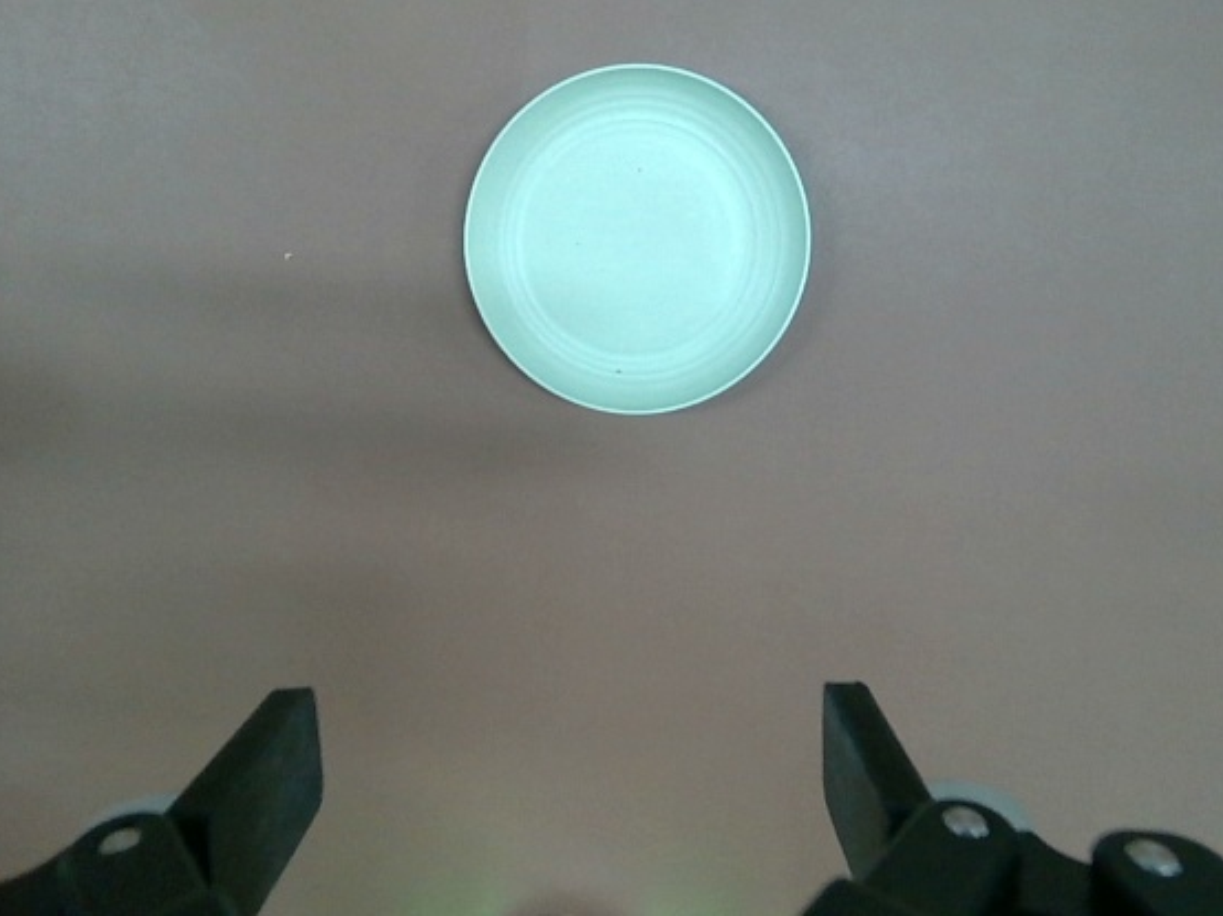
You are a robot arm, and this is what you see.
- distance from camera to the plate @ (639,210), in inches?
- 22.8 in
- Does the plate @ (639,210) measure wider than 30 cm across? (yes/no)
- No
